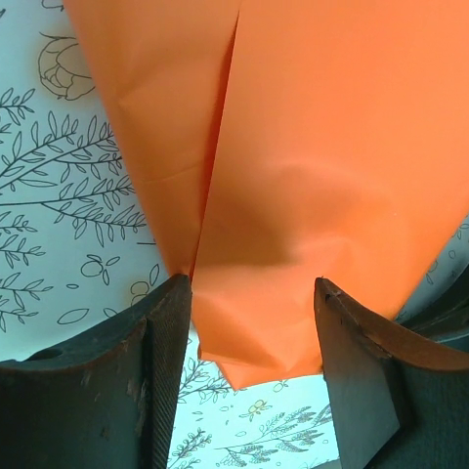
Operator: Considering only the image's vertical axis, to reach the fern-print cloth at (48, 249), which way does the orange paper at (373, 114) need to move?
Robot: Down.
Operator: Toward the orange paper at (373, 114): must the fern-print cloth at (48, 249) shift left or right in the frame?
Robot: Right.
